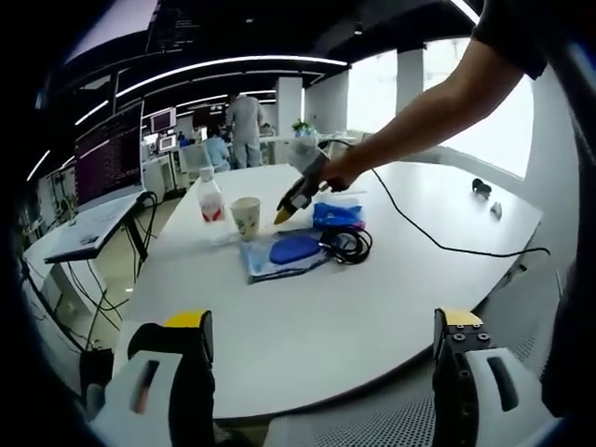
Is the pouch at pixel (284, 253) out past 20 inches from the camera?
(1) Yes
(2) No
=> 2
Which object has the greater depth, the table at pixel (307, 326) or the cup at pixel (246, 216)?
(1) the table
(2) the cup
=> 2
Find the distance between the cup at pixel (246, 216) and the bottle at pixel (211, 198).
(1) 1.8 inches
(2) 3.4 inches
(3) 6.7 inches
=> 2
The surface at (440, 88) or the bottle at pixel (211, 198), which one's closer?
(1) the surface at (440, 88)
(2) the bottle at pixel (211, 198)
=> 1
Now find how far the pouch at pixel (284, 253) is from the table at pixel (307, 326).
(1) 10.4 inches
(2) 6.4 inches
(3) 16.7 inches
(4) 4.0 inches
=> 2
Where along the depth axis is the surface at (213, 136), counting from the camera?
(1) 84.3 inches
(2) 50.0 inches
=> 1
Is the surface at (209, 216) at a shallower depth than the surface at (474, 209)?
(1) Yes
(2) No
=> 1
